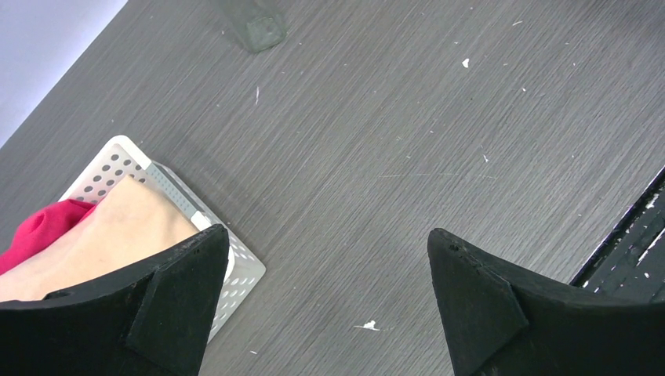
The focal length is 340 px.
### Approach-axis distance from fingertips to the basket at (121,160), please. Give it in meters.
0.180 meters

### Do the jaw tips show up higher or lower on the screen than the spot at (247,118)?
Lower

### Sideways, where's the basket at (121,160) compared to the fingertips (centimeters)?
Left 23.0 centimeters

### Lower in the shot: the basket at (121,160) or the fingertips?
The fingertips

